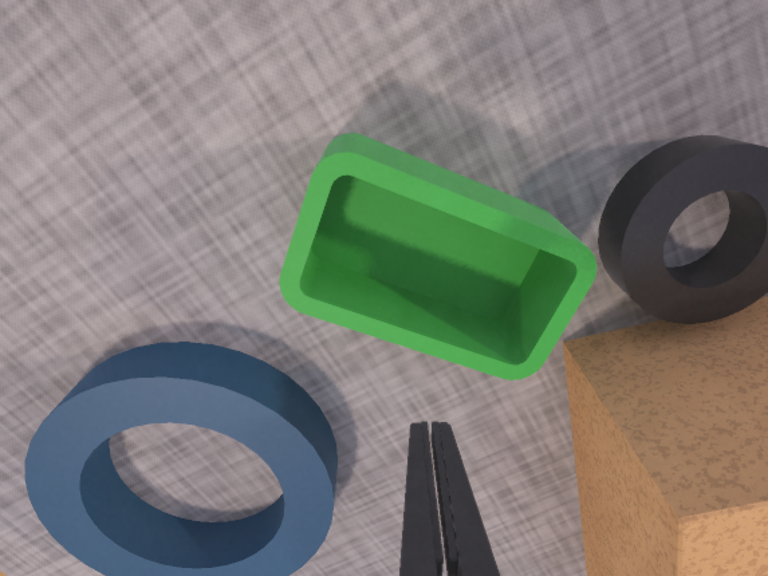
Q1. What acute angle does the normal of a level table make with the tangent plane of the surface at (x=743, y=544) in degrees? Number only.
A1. 90

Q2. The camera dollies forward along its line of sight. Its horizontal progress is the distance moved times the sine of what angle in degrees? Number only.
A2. 23

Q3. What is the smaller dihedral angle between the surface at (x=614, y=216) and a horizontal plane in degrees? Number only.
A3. 90

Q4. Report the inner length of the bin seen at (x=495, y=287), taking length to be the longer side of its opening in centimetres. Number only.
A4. 7.3

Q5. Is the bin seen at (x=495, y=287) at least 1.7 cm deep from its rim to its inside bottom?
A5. yep

